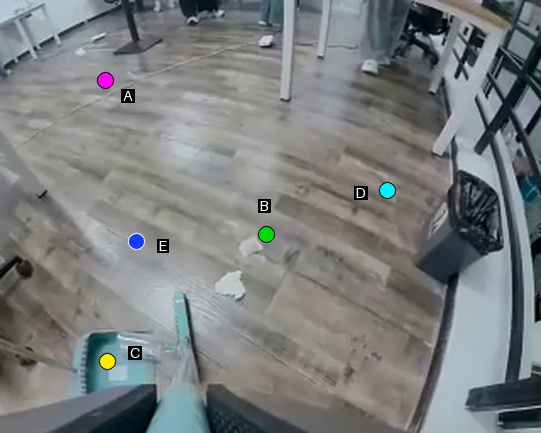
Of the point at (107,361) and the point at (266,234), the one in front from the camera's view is the point at (107,361).
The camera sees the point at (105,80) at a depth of 177.4 centimetres.
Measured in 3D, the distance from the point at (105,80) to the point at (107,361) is 219.2 centimetres.
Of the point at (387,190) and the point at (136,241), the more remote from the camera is the point at (387,190).
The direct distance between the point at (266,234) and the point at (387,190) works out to 61.8 centimetres.
